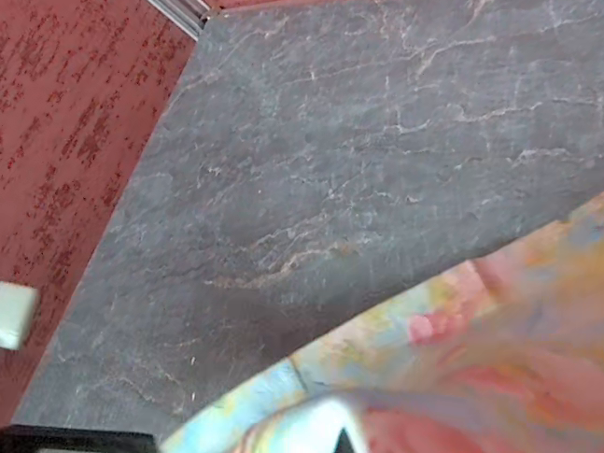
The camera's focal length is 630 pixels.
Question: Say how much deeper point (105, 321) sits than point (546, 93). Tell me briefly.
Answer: 24.7 cm behind.

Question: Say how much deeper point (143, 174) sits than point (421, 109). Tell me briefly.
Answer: 24.7 cm behind.

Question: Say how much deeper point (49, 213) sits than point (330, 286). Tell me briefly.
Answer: 27.5 cm behind.

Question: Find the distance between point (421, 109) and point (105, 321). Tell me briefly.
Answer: 38.9 cm or so.

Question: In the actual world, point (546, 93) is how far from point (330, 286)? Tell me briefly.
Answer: Just about 21.9 cm.

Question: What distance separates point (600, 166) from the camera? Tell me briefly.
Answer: Around 40.2 cm.

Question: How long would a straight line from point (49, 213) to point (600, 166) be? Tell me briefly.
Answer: Looks like 63.1 cm.

